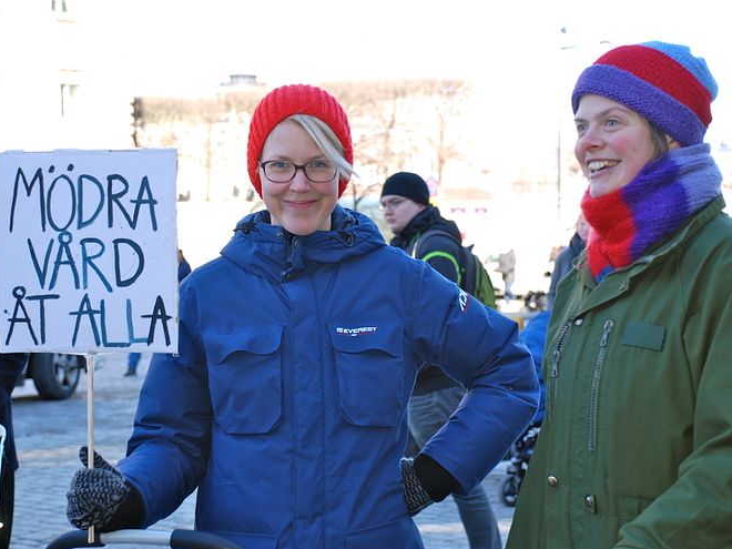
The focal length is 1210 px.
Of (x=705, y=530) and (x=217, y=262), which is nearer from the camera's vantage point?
(x=705, y=530)

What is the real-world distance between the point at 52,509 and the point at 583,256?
630 cm

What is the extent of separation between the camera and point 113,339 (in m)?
3.01

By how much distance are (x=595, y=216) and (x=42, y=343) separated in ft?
4.64

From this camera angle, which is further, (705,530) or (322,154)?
(322,154)

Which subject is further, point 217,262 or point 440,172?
point 440,172

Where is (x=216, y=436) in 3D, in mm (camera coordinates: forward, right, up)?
(2918, -358, -389)

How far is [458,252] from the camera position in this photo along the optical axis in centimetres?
638

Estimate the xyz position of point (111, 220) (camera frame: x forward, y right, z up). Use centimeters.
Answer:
(301, -63, 13)

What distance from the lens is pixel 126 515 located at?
2.77 m

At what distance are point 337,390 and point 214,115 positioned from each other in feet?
160

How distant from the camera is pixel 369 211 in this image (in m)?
35.2

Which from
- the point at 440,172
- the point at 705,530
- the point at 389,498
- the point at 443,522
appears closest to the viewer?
the point at 705,530

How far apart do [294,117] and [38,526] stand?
5535 millimetres

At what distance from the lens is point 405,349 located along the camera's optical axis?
9.77 ft

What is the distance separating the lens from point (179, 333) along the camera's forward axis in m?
2.98

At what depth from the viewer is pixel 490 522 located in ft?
18.2

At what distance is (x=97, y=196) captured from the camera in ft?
9.93

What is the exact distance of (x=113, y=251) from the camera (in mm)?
3004

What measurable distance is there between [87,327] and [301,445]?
0.65 metres

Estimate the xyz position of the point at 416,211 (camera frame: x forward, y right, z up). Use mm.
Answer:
(6699, 278, 349)

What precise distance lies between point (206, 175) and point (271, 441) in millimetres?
48038

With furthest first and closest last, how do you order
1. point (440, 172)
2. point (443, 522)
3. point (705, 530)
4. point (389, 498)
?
point (440, 172), point (443, 522), point (389, 498), point (705, 530)
